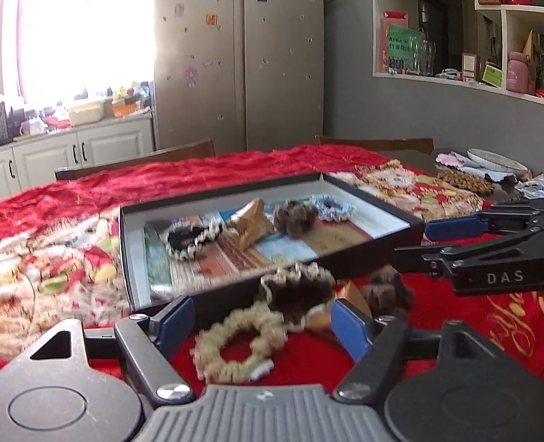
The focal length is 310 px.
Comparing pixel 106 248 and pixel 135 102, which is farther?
pixel 135 102

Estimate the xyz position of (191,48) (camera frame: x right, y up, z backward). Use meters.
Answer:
(-0.372, 0.813, -1.270)

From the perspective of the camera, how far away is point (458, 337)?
0.079 meters

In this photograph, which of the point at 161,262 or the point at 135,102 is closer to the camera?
the point at 161,262

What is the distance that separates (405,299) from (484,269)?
116 millimetres

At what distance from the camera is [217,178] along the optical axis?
58.0cm

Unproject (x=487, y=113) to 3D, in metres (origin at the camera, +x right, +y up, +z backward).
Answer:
(0.755, 0.379, -0.848)

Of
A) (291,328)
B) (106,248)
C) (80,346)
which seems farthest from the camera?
(106,248)

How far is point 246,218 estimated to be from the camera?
0.339 metres

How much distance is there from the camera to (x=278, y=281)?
0.235 metres

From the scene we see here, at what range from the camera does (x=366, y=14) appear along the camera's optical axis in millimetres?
1271

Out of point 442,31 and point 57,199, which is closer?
point 57,199

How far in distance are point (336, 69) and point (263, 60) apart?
429mm

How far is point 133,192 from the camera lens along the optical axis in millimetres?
522

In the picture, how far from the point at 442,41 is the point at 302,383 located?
3.287 meters

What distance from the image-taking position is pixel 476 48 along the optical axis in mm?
1593

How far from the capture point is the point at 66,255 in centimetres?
33.0

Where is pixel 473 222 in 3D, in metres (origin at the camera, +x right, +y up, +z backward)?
(0.160, 0.000, -0.210)

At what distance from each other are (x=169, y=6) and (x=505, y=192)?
58.98 inches

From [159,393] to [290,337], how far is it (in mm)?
186

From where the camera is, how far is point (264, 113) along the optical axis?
154.4 centimetres

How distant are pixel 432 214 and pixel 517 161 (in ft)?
2.157

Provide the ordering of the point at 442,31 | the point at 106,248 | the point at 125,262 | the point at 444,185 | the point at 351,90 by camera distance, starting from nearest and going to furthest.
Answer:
1. the point at 125,262
2. the point at 106,248
3. the point at 444,185
4. the point at 351,90
5. the point at 442,31
